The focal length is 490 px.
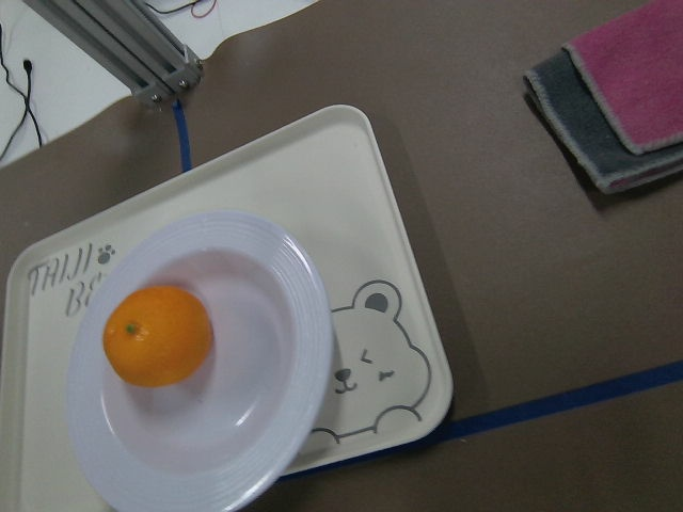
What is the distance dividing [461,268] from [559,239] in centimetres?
6.4

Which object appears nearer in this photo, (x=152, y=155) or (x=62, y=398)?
(x=62, y=398)

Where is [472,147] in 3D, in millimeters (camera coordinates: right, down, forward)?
(95, -78, 359)

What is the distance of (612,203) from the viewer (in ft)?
1.022

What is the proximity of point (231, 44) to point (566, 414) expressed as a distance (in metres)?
0.433

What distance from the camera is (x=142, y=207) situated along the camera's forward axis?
0.453 meters

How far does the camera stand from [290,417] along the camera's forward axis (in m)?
0.318

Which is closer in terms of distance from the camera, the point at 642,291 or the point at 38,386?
the point at 642,291

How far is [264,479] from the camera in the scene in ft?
0.997

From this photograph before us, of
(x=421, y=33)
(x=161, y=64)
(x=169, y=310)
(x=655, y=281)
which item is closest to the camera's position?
(x=655, y=281)

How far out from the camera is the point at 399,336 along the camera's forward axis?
33.1cm

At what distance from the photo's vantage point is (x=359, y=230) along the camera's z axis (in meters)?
0.368

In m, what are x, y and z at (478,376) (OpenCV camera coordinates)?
(0.085, 0.076, 0.307)

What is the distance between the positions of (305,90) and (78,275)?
0.272 metres

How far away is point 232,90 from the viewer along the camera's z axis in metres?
0.465

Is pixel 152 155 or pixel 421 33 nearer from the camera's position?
pixel 421 33

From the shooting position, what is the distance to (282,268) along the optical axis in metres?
0.354

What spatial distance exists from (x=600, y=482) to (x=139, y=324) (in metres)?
0.300

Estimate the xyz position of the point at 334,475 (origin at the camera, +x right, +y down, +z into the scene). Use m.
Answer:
(-0.005, 0.144, 0.320)

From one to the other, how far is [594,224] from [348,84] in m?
0.227

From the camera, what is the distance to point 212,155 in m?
0.449

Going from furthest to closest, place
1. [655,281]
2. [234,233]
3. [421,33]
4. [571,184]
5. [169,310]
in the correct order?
[421,33] > [234,233] > [169,310] > [571,184] > [655,281]
